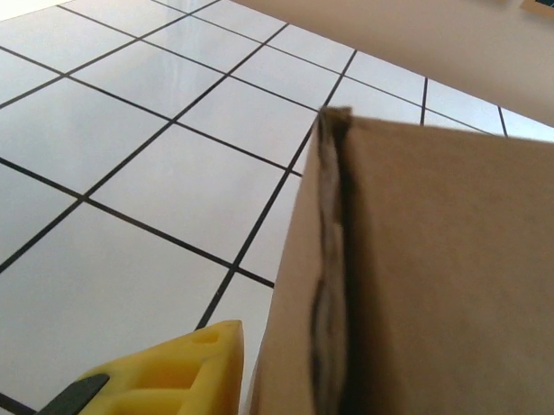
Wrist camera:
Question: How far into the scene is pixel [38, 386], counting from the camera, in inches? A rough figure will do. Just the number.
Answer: 6

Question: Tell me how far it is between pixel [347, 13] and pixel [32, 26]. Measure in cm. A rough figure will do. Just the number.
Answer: 38

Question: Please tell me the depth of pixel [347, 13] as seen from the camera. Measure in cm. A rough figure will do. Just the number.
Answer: 49

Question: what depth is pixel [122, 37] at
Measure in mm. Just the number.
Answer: 353

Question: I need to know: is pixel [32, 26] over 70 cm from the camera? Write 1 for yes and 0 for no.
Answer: 0

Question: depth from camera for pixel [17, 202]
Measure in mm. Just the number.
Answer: 198

